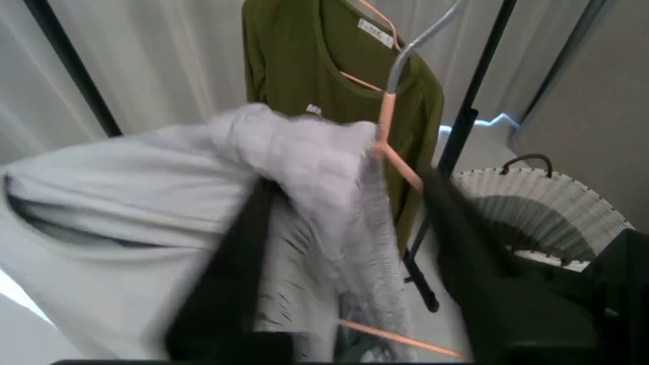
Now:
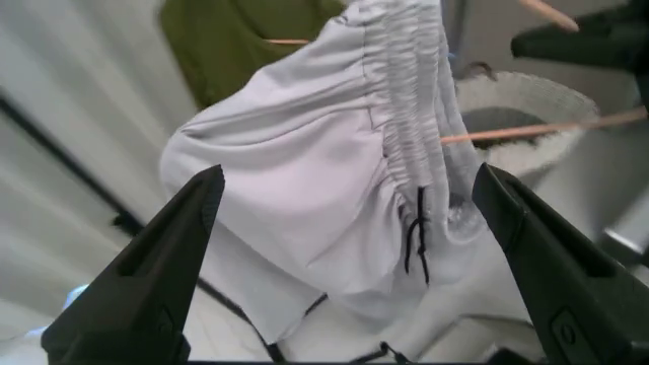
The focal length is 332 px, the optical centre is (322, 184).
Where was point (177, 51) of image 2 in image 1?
[250, 43]
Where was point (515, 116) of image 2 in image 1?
[555, 218]
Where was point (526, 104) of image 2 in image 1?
[572, 213]
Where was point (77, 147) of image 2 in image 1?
[127, 84]
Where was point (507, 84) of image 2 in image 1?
[560, 184]
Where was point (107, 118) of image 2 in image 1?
[164, 68]
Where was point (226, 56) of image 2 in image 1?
[294, 67]
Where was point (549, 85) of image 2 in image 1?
[604, 205]
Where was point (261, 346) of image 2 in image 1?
hidden
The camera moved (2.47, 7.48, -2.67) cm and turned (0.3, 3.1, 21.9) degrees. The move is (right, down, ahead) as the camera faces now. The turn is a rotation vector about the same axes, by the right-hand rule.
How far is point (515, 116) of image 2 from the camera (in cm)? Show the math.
Same point in image 1: (555, 218)
Lens distortion: small
With the camera's turn undone = (555, 218) rotated by (-0.3, -3.1, -21.9) degrees = (526, 136)
Disparity in y = 136 - 116 = 20 px
Pixels from centre = 136 - 184 = -48 px
Depth = (focal length * move down - pixels from centre * move ahead) / disparity = (332 * 7.48 - (-48) * (-2.67)) / 20 = (2483.36 - 128.16) / 20 = 2355.2 / 20 = 117.8 cm
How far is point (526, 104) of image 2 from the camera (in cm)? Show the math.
Same point in image 1: (572, 213)
Lens distortion: small
With the camera's turn undone = (572, 213) rotated by (-0.3, -3.1, -21.9) degrees = (539, 125)
Disparity in y = 125 - 104 = 21 px
Pixels from centre = 125 - 184 = -59 px
Depth = (focal length * move down - pixels from centre * move ahead) / disparity = (332 * 7.48 - (-59) * (-2.67)) / 21 = (2483.36 - 157.53) / 21 = 2325.83 / 21 = 110.8 cm
